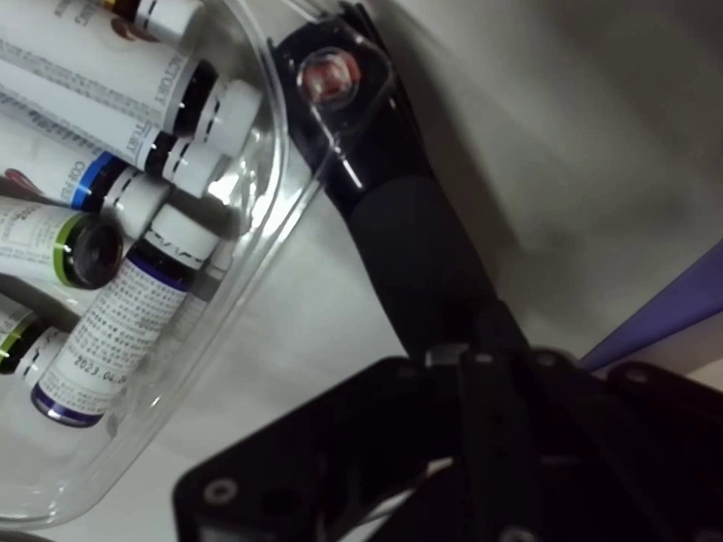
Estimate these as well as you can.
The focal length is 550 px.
Which is closer to where the photo was taken from, pixel (303,248) or pixel (32,216)? Answer: pixel (32,216)
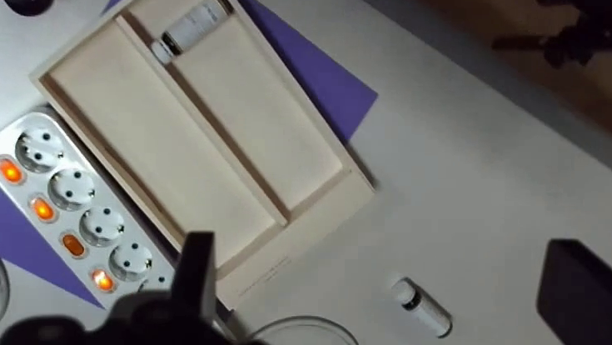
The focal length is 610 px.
Which is closer to where the photo was taken from, the loose vial near (422,309) or pixel (581,291)? Answer: pixel (581,291)
